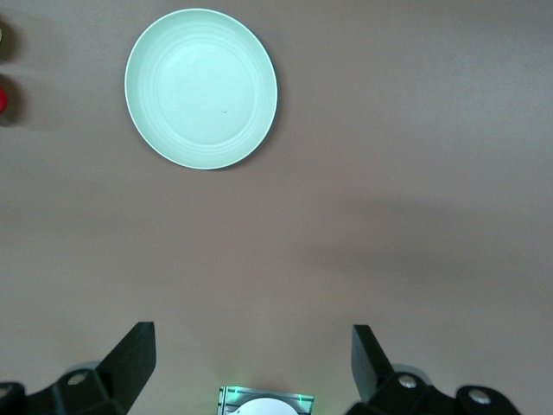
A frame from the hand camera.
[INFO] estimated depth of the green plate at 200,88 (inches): 20
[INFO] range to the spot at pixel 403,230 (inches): 23
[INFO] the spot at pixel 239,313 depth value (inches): 24
